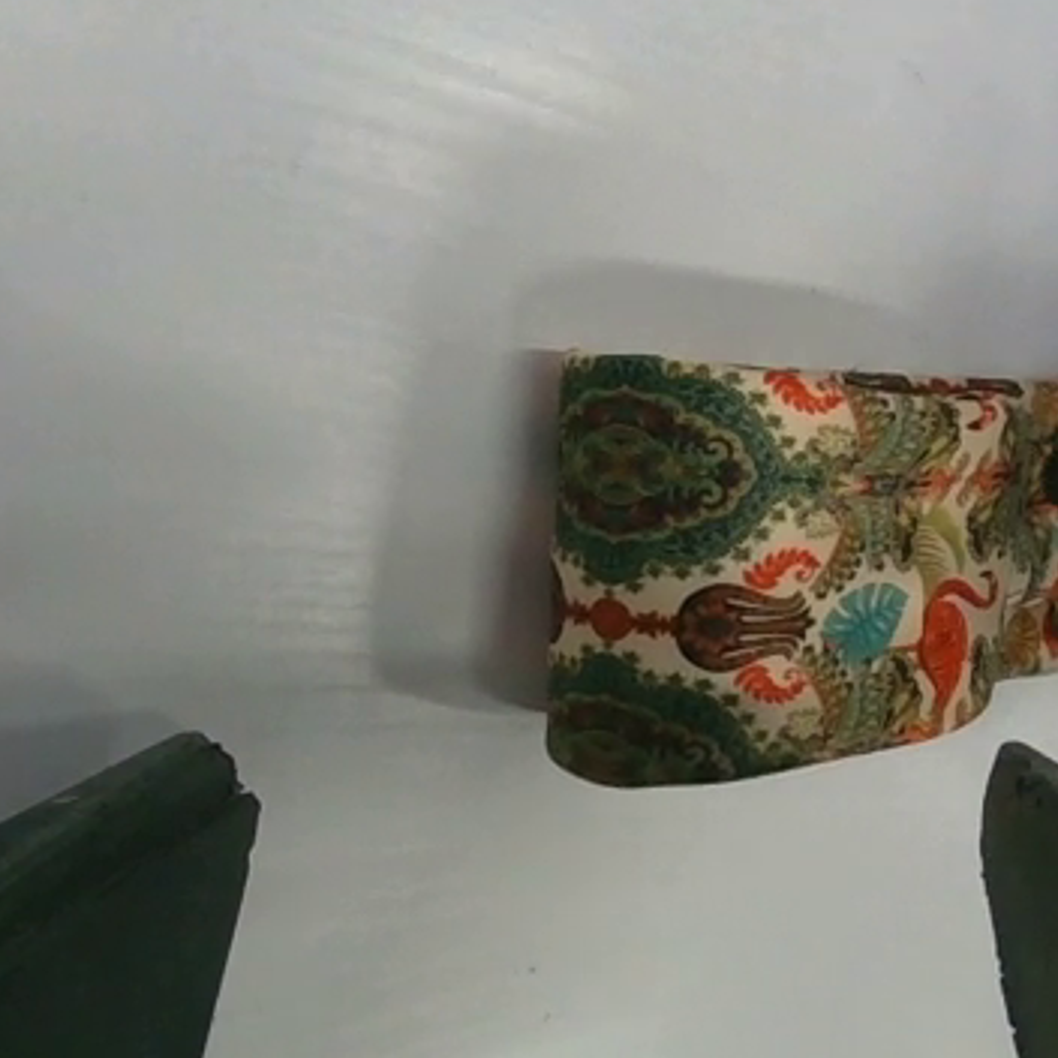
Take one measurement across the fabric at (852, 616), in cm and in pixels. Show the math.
True size ≈ 5.3 cm
Endpoints: (846, 754), (865, 373)
Size in the image = sqrt((865 - 846)^2 + (754 - 373)^2) = 381 px
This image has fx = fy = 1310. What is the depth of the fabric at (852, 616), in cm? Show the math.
Distance from the camera = focal length * true size / size in the image = 1310 * 5.3 / 381 = 18.2 cm
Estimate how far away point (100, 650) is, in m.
0.148
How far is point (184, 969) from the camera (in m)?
0.129
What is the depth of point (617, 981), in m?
0.230
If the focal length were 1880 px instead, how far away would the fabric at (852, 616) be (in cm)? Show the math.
Distance from the camera = focal length * true size / size in the image = 1880 * 5.3 / 381 = 26.2 cm
